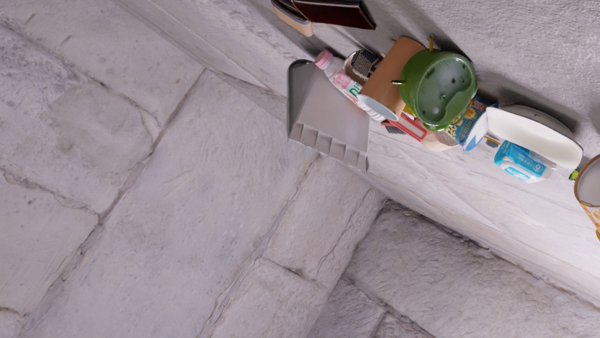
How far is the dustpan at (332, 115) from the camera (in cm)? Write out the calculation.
Opposite edges: (294, 61), (366, 171)
Real size ~ 30.1 cm
Size in the image = sqrt((366 - 294)**2 + (171 - 61)**2) = 131 px
Focal length ~ 660 px
Distance from the camera = focal length * real size / size in the image = 660 * 30.1 / 131 = 151.6 cm
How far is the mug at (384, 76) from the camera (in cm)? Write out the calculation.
Opposite edges: (417, 41), (375, 111)
Real size ~ 13.3 cm
Size in the image = sqrt((417 - 375)**2 + (111 - 41)**2) = 82 px
Distance from the camera = focal length * real size / size in the image = 660 * 13.3 / 82 = 107.0 cm
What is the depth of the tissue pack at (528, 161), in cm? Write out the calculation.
Opposite edges: (497, 150), (549, 176)
Real size ~ 10.9 cm
Size in the image = sqrt((549 - 497)**2 + (176 - 150)**2) = 58 px
Distance from the camera = focal length * real size / size in the image = 660 * 10.9 / 58 = 124.0 cm
